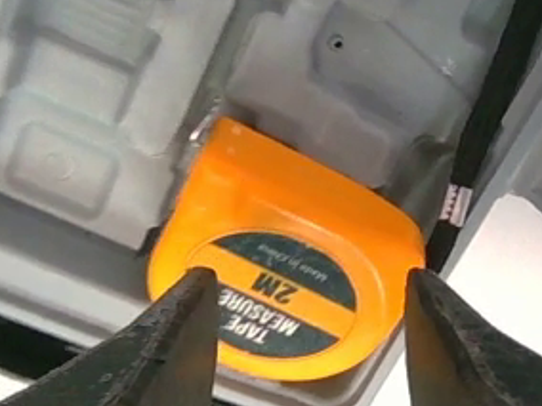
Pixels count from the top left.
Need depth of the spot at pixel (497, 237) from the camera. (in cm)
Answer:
20.3 centimetres.
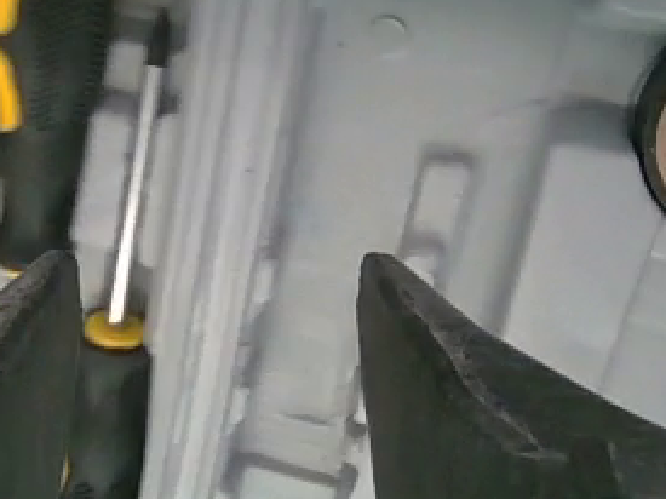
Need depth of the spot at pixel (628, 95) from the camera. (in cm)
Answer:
20.1 centimetres.
